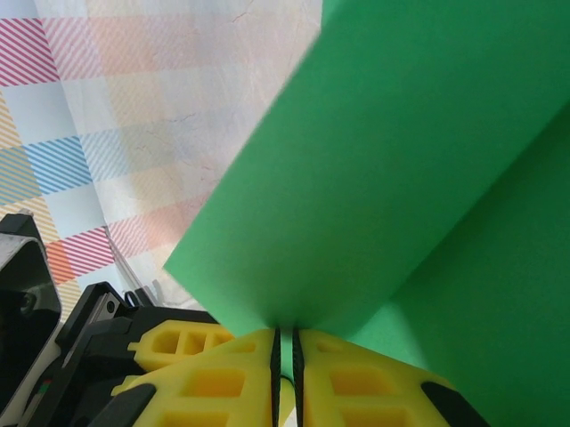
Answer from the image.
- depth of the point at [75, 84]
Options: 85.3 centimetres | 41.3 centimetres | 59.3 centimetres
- 41.3 centimetres
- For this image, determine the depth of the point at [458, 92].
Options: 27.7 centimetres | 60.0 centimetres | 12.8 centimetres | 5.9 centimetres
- 5.9 centimetres
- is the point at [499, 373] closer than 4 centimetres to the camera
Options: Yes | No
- No
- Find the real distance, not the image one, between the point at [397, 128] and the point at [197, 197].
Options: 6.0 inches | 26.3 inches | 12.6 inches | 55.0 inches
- 6.0 inches
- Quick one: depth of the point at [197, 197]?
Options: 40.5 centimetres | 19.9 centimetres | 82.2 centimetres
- 19.9 centimetres
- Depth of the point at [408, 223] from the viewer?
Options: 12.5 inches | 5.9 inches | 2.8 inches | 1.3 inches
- 2.8 inches
